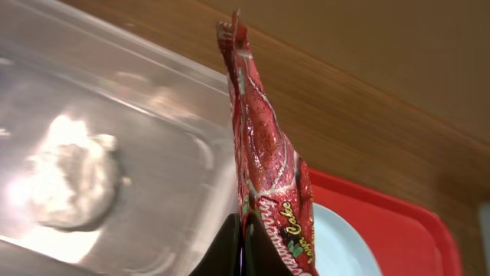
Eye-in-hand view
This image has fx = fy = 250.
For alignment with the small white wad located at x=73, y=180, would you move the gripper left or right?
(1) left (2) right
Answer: 1
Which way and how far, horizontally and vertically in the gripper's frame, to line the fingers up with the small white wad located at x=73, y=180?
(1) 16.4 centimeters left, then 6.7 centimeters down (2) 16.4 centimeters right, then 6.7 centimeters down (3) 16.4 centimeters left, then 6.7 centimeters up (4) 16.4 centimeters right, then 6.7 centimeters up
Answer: 1
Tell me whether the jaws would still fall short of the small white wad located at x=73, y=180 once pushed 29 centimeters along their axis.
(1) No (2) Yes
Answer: 1
